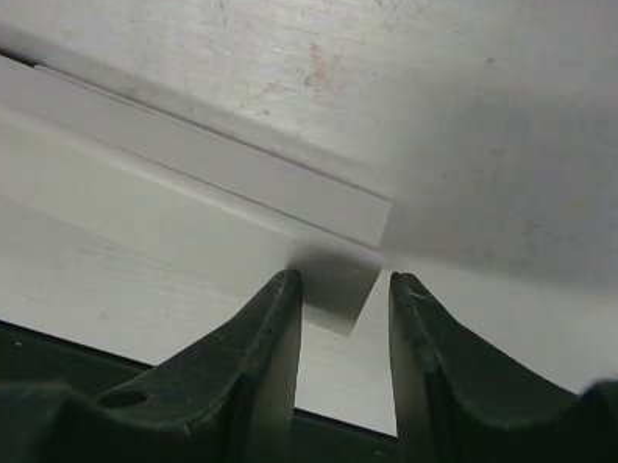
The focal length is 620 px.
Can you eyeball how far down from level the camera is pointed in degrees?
51°
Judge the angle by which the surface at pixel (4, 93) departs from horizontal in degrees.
84°
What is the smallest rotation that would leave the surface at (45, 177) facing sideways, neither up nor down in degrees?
86°
